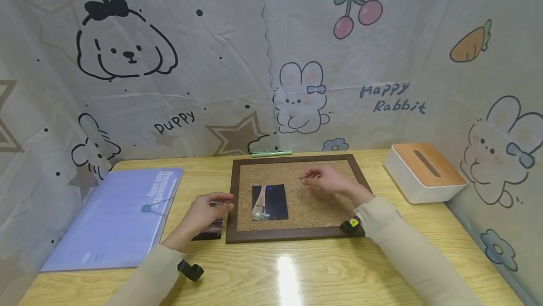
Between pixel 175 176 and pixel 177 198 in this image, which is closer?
pixel 177 198

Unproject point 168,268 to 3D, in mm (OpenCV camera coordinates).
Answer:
(-184, 229, 394)

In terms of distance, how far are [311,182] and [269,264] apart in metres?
0.22

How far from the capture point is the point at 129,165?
76.0 centimetres

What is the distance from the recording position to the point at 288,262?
501 millimetres

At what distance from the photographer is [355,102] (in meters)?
0.66

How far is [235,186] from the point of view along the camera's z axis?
0.66 meters

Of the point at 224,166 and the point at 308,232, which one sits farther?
the point at 224,166

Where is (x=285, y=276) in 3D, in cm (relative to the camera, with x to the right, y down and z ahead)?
(3.0, 29.3, 47.9)

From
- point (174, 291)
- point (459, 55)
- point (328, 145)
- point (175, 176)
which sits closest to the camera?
point (174, 291)

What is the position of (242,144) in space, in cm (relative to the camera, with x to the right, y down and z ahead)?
(-9.8, -3.0, 75.0)

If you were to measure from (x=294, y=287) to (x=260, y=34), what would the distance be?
2.030ft

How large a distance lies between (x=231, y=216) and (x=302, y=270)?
8.57 inches

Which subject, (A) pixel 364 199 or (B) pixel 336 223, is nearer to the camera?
(A) pixel 364 199

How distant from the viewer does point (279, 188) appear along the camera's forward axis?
0.65 meters

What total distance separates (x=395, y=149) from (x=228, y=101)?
50.4 cm

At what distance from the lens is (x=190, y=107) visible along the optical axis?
2.085 feet

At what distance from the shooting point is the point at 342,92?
0.64 meters

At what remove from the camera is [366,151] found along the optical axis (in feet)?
2.60

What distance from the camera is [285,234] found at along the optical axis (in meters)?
0.54

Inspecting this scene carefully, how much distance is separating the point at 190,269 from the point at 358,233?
0.36 m

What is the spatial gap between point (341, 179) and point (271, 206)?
8.18 inches

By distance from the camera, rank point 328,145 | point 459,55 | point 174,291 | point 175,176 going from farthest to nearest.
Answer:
point 328,145
point 175,176
point 459,55
point 174,291
